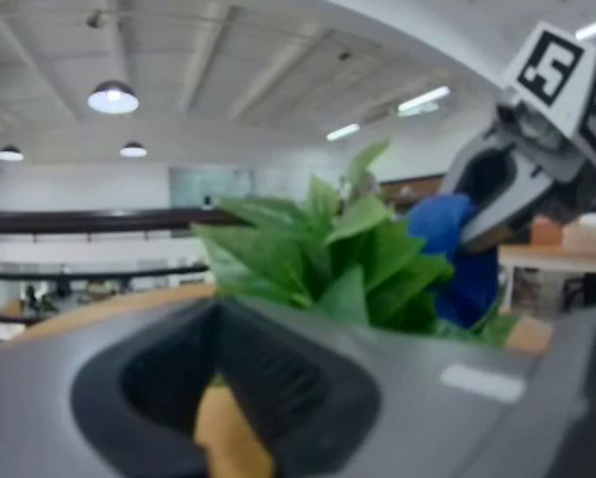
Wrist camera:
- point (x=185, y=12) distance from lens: 2.3 metres
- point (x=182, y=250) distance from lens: 6.4 metres
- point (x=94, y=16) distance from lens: 1.3 metres
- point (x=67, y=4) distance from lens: 1.3 metres
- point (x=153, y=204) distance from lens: 5.6 metres
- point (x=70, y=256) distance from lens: 4.8 metres
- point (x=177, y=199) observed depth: 5.9 metres
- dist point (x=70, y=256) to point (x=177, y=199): 3.2 metres
